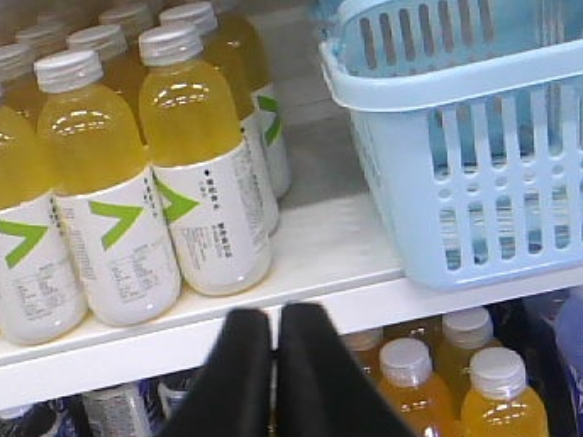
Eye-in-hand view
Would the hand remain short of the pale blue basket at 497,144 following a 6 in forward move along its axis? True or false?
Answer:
True
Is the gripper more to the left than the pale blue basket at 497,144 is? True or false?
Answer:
True
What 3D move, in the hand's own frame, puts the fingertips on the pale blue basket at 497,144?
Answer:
Right 5.3 in, down 4.0 in, forward 13.7 in
